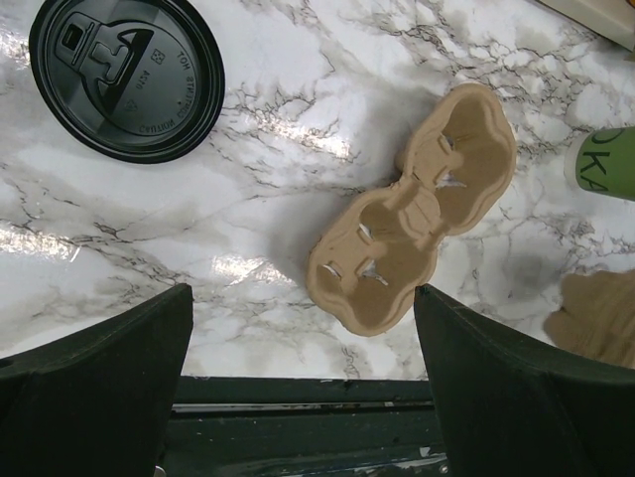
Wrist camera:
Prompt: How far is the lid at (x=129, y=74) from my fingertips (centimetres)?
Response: 15.7

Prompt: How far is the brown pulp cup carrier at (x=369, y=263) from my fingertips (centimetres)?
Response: 19.6

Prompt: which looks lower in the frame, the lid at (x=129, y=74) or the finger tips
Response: the finger tips

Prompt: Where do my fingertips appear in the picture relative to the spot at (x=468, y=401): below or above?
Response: above

